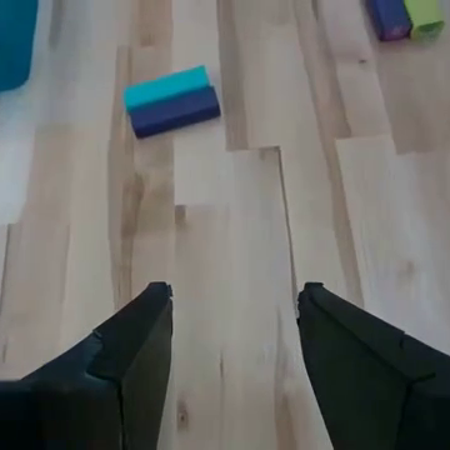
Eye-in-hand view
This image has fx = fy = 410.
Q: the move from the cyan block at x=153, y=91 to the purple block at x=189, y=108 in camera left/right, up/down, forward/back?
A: Right: 32 millimetres; down: 17 millimetres; back: 9 millimetres
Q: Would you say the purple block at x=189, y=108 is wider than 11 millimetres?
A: Yes
